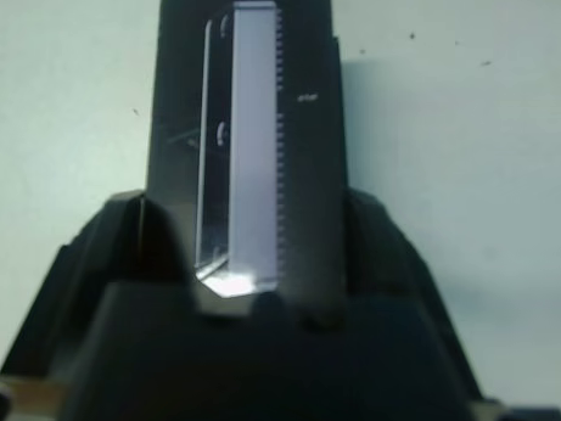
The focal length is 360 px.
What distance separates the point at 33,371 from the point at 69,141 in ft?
0.48

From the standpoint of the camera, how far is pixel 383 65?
0.531 feet

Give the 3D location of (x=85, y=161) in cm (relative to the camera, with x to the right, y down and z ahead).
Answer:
(-9.7, -2.5, 17.1)

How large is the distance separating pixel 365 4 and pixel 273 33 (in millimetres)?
76

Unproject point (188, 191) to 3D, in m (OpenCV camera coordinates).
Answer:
(-0.026, -0.005, 0.099)

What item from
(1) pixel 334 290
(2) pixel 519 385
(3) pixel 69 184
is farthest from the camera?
(3) pixel 69 184

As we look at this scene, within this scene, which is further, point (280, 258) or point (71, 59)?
point (71, 59)

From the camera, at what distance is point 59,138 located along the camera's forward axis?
0.17 m

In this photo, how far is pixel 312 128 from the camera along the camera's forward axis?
0.332 feet

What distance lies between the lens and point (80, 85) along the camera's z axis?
17.3 centimetres

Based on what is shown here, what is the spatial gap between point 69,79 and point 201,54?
106mm

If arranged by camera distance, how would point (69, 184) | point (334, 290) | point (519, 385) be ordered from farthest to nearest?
1. point (69, 184)
2. point (519, 385)
3. point (334, 290)

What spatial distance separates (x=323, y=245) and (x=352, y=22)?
11.7 cm

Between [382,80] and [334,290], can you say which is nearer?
[334,290]

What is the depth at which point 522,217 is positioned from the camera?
15.4 cm

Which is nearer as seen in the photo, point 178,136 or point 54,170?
point 178,136

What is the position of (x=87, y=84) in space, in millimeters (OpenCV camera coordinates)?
(-97, -63, 173)

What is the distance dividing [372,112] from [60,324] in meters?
0.14

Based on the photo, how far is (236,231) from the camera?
0.311 feet

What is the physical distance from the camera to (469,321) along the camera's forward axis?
0.15 meters

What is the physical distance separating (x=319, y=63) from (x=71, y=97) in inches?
5.33

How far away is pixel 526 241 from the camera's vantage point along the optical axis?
6.02 inches

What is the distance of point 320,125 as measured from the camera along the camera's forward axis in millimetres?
101
